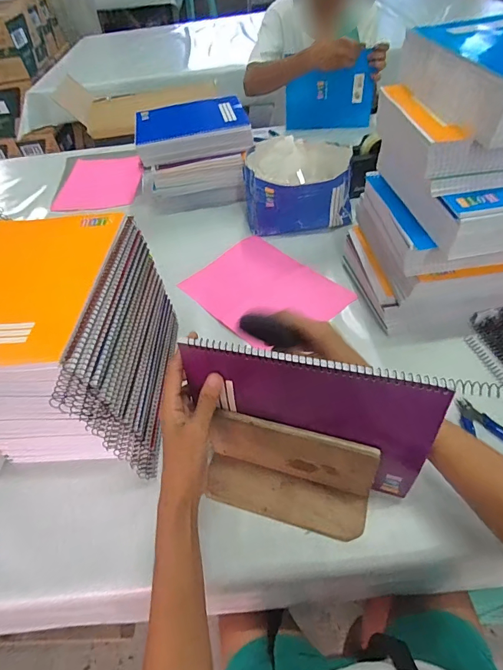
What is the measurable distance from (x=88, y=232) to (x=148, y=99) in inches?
34.07

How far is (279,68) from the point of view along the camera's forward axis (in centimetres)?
99.3

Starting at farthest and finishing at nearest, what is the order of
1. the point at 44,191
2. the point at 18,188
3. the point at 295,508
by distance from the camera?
the point at 18,188
the point at 44,191
the point at 295,508

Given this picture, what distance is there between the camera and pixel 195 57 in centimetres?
163.8

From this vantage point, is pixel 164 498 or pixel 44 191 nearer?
pixel 164 498

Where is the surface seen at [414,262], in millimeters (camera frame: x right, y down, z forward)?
(225, -100, 517)

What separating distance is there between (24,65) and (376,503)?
7.860 ft

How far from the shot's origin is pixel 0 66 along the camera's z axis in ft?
5.847

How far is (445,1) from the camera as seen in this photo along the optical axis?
1.752m

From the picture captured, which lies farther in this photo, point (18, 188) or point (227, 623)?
point (18, 188)

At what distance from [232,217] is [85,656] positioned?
119.6 cm

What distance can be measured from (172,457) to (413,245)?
1.276 ft

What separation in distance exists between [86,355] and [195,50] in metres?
1.854

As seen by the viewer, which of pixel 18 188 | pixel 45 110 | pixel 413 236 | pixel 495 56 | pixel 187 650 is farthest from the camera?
pixel 45 110

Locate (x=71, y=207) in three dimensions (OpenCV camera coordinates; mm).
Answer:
(-467, -331, 978)

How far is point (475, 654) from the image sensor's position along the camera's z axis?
1.622 ft

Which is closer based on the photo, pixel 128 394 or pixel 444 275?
pixel 128 394

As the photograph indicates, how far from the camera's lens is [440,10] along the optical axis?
1.716 m

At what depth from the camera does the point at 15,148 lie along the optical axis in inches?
81.83

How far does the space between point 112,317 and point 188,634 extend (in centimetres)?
31.2

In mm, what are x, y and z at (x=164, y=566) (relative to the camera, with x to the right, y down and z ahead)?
(-77, 204, 331)

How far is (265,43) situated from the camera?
1.047 m

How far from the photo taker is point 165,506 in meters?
0.347
